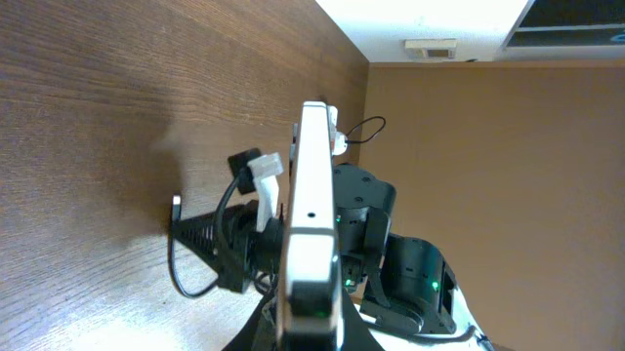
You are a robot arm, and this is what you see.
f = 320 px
Given pixel (546, 156) and pixel (82, 74), return the one farther from the camera.
Answer:
Pixel (546, 156)
Say which is nearer to the lens: pixel (208, 292) or pixel (378, 156).
Answer:
Pixel (208, 292)
Give me the depth of pixel (588, 273). Roughly is fine.
Answer:
Around 845mm
How distant is pixel (546, 156) from pixel (82, 74)? Roughly is fine.
Answer:
Around 1048mm
Depth of pixel (431, 221) from the viewer? Roughly is fine.
Answer:
Around 1008mm
